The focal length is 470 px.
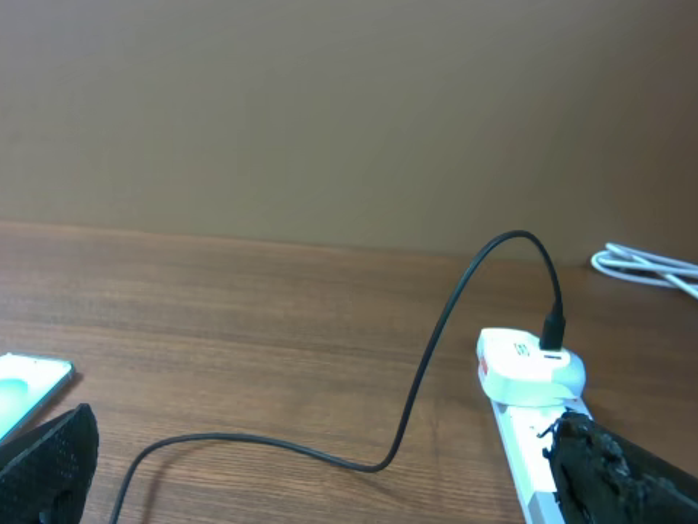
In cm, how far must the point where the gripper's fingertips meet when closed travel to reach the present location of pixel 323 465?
24.3

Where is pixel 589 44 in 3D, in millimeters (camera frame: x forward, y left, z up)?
(529, -265, 240)

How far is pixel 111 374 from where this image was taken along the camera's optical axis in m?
0.38

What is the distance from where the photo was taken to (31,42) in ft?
1.78

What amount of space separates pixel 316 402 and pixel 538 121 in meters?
0.42

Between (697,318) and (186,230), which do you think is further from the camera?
(186,230)

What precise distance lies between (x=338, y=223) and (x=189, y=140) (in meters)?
0.22

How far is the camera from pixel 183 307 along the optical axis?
47.5cm

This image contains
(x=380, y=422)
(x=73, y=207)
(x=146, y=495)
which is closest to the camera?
(x=146, y=495)

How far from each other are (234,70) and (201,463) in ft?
1.43

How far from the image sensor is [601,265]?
0.63 m

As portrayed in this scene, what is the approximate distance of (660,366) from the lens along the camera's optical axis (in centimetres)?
44.6

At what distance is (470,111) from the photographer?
56.5 cm

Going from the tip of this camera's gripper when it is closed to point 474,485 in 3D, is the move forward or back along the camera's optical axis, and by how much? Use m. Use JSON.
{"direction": "forward", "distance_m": 0.215}

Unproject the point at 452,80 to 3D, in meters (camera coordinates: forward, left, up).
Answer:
(0.551, -0.120, 0.210)

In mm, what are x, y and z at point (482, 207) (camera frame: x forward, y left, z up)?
(618, -171, 70)

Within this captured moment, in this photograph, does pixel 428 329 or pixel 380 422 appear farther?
pixel 428 329

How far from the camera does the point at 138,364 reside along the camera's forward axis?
391 mm

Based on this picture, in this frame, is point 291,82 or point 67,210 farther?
point 67,210

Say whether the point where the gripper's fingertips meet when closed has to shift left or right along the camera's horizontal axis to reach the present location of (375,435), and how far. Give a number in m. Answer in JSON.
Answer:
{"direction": "right", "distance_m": 0.024}

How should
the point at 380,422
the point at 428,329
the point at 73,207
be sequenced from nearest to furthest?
the point at 380,422
the point at 428,329
the point at 73,207

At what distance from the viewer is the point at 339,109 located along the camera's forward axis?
568 mm

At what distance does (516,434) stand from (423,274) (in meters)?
0.28

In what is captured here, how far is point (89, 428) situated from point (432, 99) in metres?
0.54

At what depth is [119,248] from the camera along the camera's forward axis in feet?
1.94

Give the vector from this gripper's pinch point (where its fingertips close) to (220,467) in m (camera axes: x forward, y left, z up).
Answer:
(0.210, 0.080, -0.101)

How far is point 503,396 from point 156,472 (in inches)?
9.51
